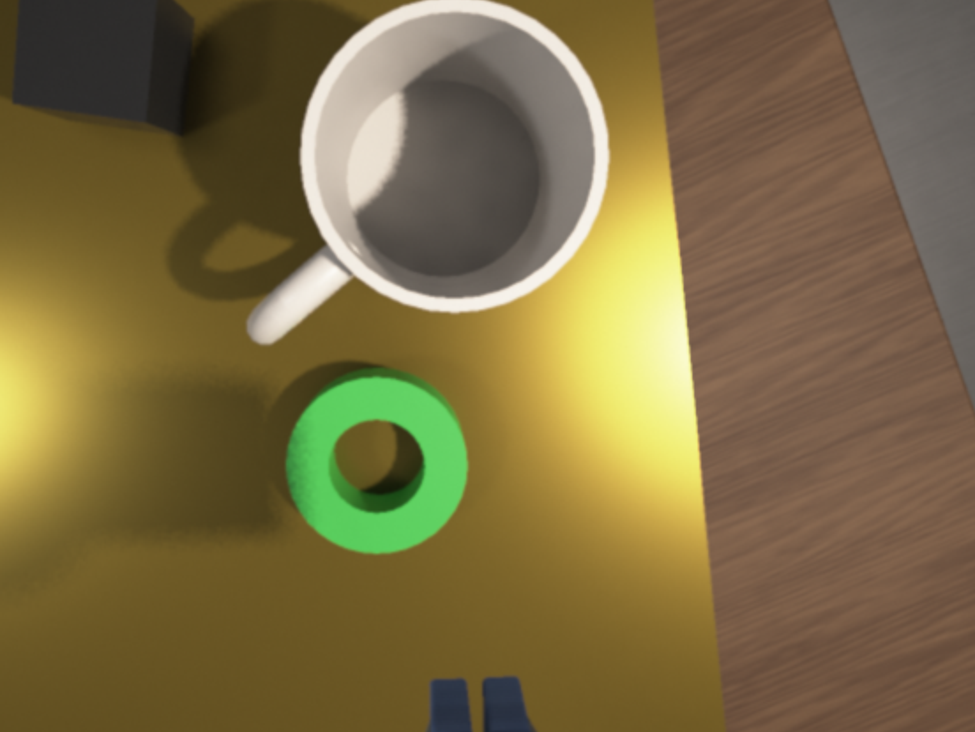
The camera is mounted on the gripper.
Is pixel <382, 285> located on the left relative to the gripper in this image? Write 1 for yes and 0 for no.
Answer:
1
I need the distance from the fingertips to the roll of tape near <359, 508>. A rough figure will do.
Answer:
11 centimeters.
left/right distance from the fingertips to the cube near <101, 52>
A rough figure will do.
Answer:
Left 10 centimeters.
Do you know how far the fingertips are from the mug near <445, 163>? A rough figure will do.
Answer:
17 centimeters.
How far must I translate sideways so my jaws align with pixel <214, 552>? A rough figure will do.
Answer:
Left 8 centimeters.
Would the hand remain short of pixel <214, 552> following a 5 centimeters forward move along its axis? Write 1 for yes and 0 for no.
Answer:
1
